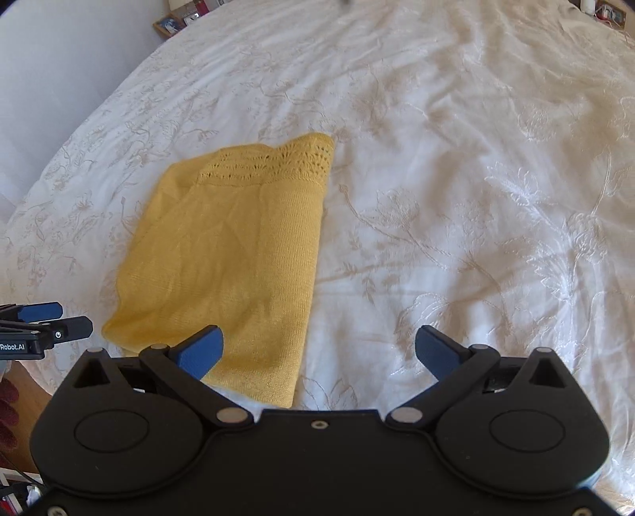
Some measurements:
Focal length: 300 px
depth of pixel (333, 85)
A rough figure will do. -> 0.36 m
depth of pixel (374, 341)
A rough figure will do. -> 0.20 m
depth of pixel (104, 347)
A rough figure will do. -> 0.24 m
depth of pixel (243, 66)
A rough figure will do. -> 0.46 m
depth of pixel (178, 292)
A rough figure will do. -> 0.24 m
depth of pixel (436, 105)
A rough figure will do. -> 0.29 m
